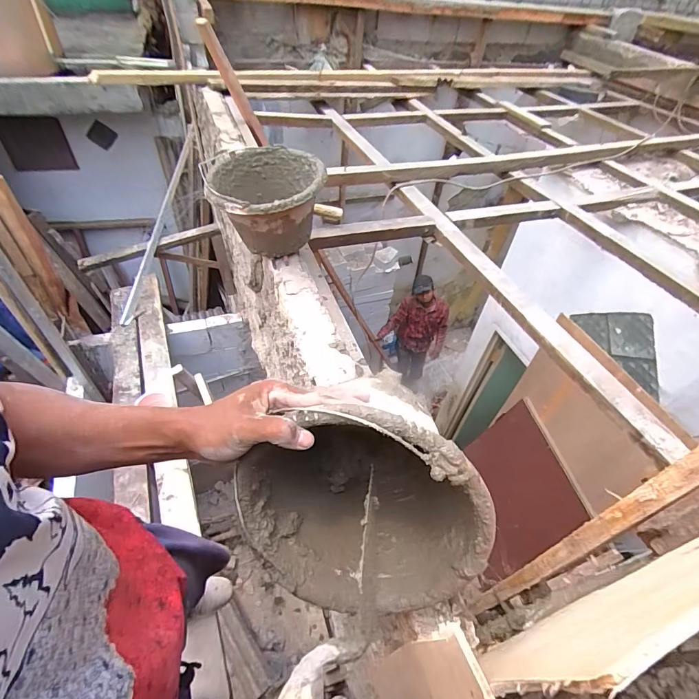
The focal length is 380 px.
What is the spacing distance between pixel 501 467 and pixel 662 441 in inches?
58.61

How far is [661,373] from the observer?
149.9 centimetres

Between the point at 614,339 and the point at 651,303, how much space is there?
9.01 inches

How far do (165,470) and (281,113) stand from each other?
1.656m

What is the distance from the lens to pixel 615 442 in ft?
5.693

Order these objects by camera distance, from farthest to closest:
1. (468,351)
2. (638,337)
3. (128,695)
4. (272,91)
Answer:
(468,351), (272,91), (638,337), (128,695)

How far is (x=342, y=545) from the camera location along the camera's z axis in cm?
45.9

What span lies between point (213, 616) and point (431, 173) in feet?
5.525

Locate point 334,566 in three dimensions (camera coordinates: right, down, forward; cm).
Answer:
(-1.7, 24.9, 44.1)

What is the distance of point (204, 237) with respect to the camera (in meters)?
2.002

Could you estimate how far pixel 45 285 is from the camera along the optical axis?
67.77 inches

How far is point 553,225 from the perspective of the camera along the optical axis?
1.794 meters

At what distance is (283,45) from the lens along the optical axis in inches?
90.96

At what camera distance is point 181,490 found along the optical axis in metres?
1.473

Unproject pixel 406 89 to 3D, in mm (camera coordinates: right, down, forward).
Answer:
(317, -1453, 2143)

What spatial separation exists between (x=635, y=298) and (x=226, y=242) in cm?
190.6

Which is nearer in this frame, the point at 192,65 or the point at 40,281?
the point at 40,281

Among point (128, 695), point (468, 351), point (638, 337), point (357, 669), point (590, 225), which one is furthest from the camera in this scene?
point (468, 351)

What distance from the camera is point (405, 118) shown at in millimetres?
2023

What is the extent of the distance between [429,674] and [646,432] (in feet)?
2.203

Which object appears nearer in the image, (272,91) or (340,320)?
(340,320)

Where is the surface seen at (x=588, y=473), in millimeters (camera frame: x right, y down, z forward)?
(1098, 570, 1765)
